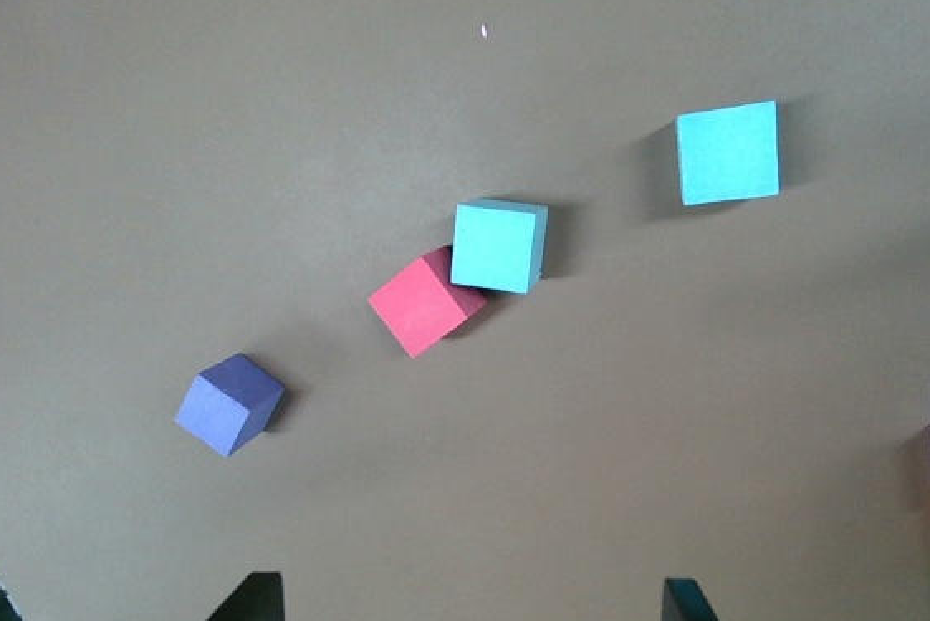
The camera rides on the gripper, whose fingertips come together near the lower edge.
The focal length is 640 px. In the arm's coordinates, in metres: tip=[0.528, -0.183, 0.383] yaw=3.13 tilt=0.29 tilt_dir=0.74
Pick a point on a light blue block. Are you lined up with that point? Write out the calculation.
Light blue block: pixel (500, 235)
Going straight down, the gripper lands at: (602, 310)
Offset right in the image ~ -0.069 m
Offset up in the image ~ 0.066 m
Image right, in the arm's axes = (cos(yaw), sin(yaw)) = (cos(3.13), sin(3.13)) = (-1.000, 0.012)
Image up, in the arm's axes = (-sin(yaw), cos(yaw)) = (-0.012, -1.000)
Move = offset right * image right + offset up * image up = -0.069 * (-1.000, 0.012) + 0.066 * (-0.012, -1.000) = (0.068, -0.067) m
New position = tip + move = (0.528, -0.183) + (0.068, -0.067) = (0.596, -0.250) m
Length of the move = sqrt(0.068**2 + (-0.067)**2) = 0.095 m
Lined up (within 0.02 m)? 0.095 >= 0.02, so no
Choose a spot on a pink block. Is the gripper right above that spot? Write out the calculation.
Pink block: pixel (419, 303)
Going straight down, the gripper lands at: (602, 310)
Offset right in the image ~ -0.136 m
Offset up in the image ~ 0.014 m
Image right, in the arm's axes = (cos(yaw), sin(yaw)) = (cos(3.13), sin(3.13)) = (-1.000, 0.012)
Image up, in the arm's axes = (-sin(yaw), cos(yaw)) = (-0.012, -1.000)
Move = offset right * image right + offset up * image up = -0.136 * (-1.000, 0.012) + 0.014 * (-0.012, -1.000) = (0.136, -0.016) m
New position = tip + move = (0.528, -0.183) + (0.136, -0.016) = (0.664, -0.199) m
Length of the move = sqrt(0.136**2 + (-0.016)**2) = 0.137 m
Lined up (within 0.02 m)? 0.137 >= 0.02, so no
